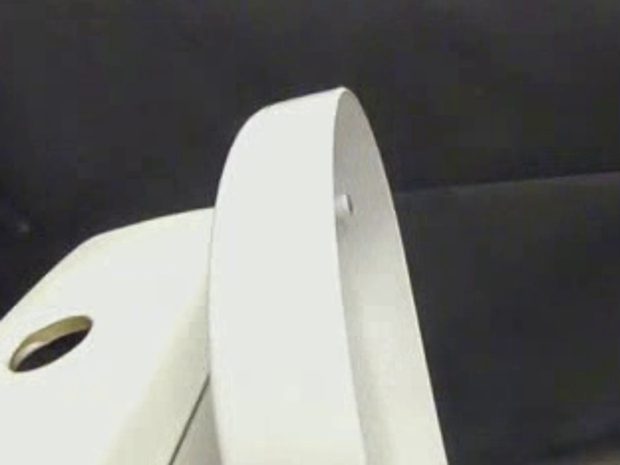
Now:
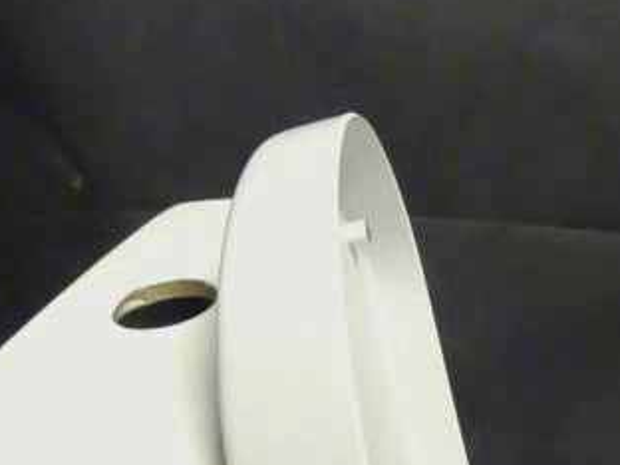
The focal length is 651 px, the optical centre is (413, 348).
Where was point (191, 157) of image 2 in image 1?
[118, 184]
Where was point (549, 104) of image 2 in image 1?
[458, 64]
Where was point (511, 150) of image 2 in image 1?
[431, 116]
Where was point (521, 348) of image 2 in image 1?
[492, 309]
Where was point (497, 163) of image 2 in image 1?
[421, 133]
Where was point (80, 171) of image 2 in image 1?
[27, 215]
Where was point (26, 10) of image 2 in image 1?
out of view
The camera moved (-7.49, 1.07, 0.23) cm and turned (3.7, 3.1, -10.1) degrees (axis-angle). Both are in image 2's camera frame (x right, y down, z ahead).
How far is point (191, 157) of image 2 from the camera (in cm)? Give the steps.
Match in image 1: (118, 184)
Lens distortion: too large to triangulate
Depth ≈ 62.5 cm
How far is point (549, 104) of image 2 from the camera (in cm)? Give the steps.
Match in image 1: (458, 64)
Lens distortion: too large to triangulate
Depth ≈ 62.8 cm
